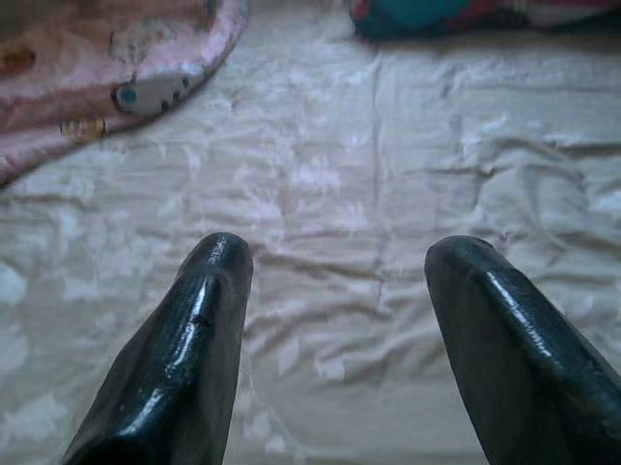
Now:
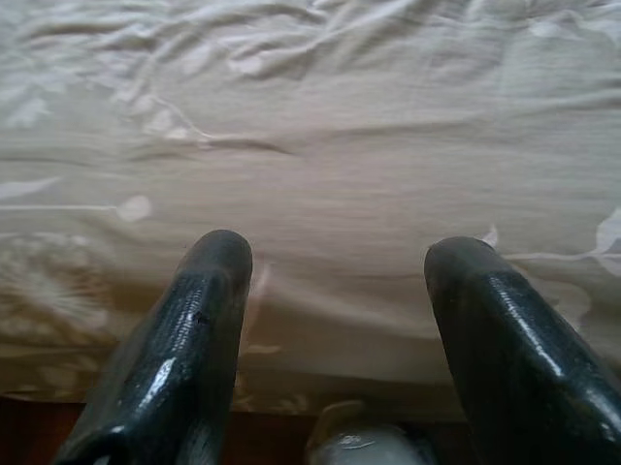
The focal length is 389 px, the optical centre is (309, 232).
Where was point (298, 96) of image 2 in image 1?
[379, 408]
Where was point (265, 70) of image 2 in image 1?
[348, 375]
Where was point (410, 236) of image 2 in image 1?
out of view
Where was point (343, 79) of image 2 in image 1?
[416, 391]
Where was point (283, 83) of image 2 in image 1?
[365, 392]
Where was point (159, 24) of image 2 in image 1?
[254, 314]
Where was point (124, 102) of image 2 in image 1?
hidden
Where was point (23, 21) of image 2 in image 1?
[142, 302]
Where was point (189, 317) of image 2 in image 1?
on the gripper
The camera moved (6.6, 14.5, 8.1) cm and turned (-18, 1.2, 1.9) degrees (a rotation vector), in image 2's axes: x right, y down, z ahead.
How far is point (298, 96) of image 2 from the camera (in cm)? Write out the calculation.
Same point in image 1: (379, 408)
Lens distortion: small
Corrected for the turn = (379, 408) rotated by (18, -1.2, -1.9) degrees = (369, 273)
Shift in y = 273 − 96 = 177 px
Pixels from centre = 273 − 232 = 41 px
Depth = (focal length × move down − pixels from centre × move ahead) / shift = (389 × 14.5 − 41 × 8.1) / 177 = (5640.5 − 332.1) / 177 = 5308.4 / 177 = 30.0 cm
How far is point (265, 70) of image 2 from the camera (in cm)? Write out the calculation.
Same point in image 1: (348, 375)
Lens distortion: small
Corrected for the turn = (348, 375) rotated by (18, -1.2, -1.9) degrees = (340, 246)
Shift in y = 246 − 70 = 176 px
Pixels from centre = 246 − 232 = 14 px
Depth = (focal length × move down − pixels from centre × move ahead) / shift = (389 × 14.5 − 14 × 8.1) / 176 = (5640.5 − 113.4) / 176 = 5527.1 / 176 = 31.4 cm
